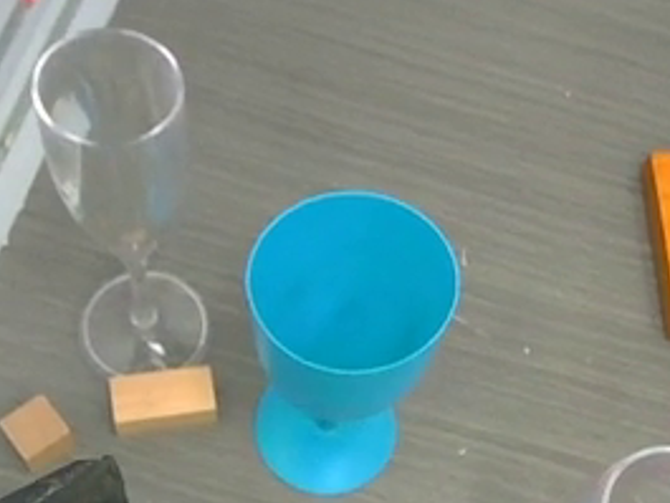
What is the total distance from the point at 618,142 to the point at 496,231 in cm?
11.0

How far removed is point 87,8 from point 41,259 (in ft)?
0.581

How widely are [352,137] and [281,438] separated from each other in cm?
19.9

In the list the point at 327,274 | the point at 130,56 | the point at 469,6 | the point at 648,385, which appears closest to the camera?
the point at 130,56

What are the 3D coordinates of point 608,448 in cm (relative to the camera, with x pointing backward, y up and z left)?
(-58.8, -10.9, -15.2)

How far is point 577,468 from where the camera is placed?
1.905 ft

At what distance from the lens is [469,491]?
569mm

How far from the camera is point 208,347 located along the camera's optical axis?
23.58 inches

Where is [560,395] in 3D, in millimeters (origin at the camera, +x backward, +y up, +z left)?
(-601, -81, -127)

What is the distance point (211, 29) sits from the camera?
70.2 centimetres

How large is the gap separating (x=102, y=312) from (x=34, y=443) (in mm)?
88

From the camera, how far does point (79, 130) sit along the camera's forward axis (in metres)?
0.442

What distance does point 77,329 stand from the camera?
1.956 feet

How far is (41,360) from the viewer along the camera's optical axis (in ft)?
1.922

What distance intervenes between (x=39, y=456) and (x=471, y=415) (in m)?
0.223

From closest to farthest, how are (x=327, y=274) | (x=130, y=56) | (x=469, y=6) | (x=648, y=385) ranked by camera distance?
1. (x=130, y=56)
2. (x=327, y=274)
3. (x=648, y=385)
4. (x=469, y=6)

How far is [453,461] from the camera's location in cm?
57.7

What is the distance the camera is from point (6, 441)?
563 mm

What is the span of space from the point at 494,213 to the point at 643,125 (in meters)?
0.128

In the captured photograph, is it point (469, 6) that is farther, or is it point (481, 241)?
point (469, 6)

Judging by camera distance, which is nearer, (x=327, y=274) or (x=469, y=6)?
(x=327, y=274)

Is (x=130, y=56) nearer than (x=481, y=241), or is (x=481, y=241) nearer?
(x=130, y=56)

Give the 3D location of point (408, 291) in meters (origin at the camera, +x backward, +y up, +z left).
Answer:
(-0.478, -0.018, -0.033)
